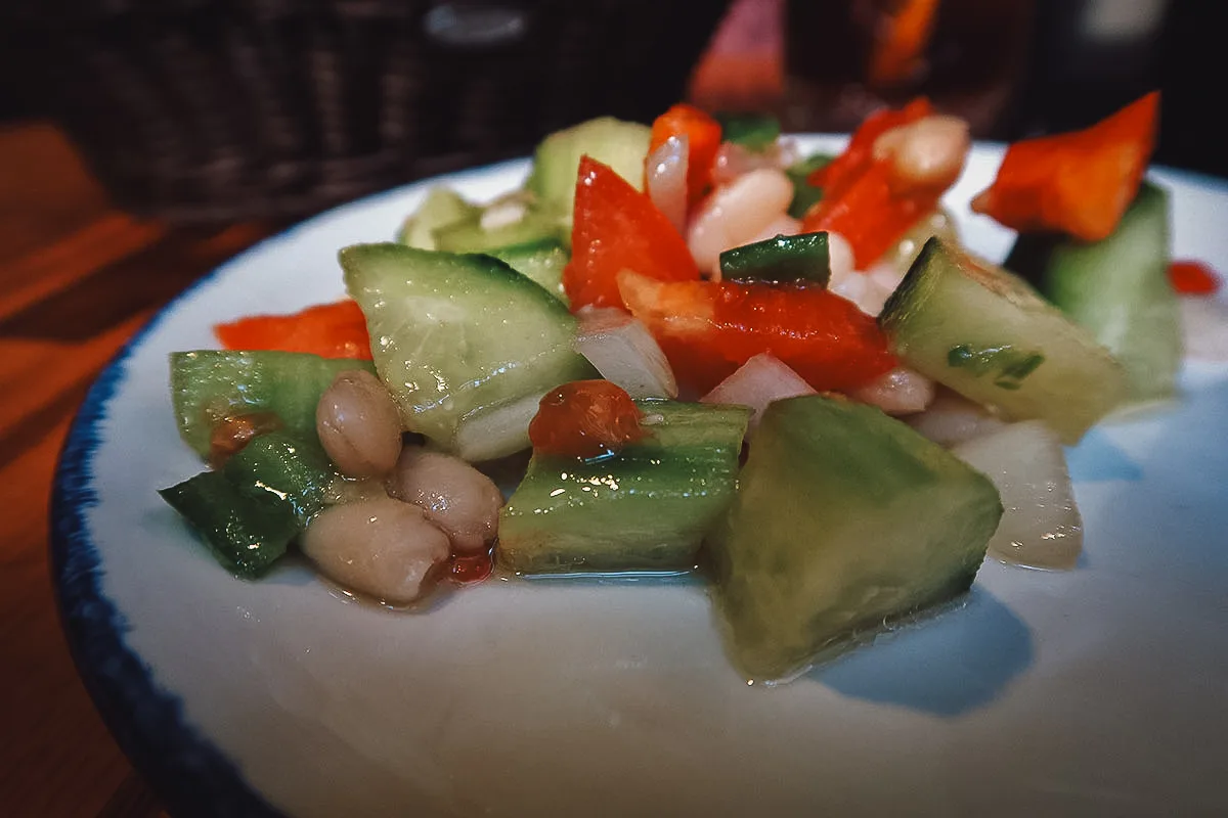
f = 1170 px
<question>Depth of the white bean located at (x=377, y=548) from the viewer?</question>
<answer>It's about 10.0 cm away.</answer>
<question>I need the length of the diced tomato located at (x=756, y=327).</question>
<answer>I'd put the diced tomato located at (x=756, y=327) at 2.6 cm.</answer>
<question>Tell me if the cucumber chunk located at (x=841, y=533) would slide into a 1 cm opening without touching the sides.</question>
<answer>No</answer>
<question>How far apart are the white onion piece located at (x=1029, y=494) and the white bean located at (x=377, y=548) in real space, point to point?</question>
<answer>About 5.8 cm.</answer>
